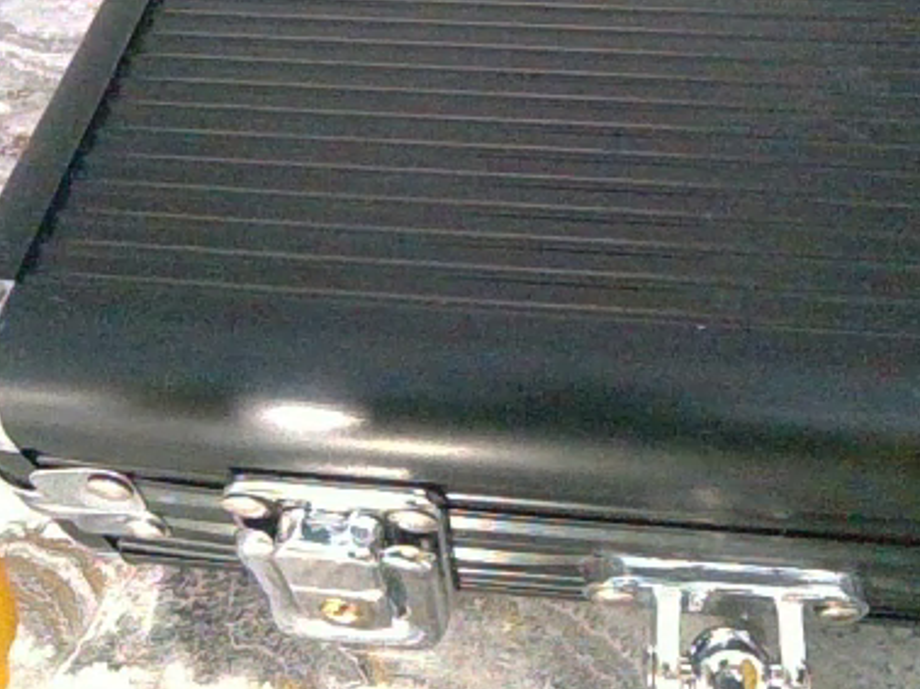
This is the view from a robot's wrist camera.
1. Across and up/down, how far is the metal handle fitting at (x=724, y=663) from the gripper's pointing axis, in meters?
right 0.029; down 0.023
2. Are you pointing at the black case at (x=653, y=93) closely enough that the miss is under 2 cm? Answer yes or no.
no
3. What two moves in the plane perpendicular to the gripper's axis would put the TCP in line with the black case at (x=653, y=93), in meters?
right 0.023; up 0.034
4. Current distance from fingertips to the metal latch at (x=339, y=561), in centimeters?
2.8
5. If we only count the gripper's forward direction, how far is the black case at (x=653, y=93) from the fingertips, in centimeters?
5.6
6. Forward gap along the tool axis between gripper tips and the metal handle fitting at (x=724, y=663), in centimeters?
1.2
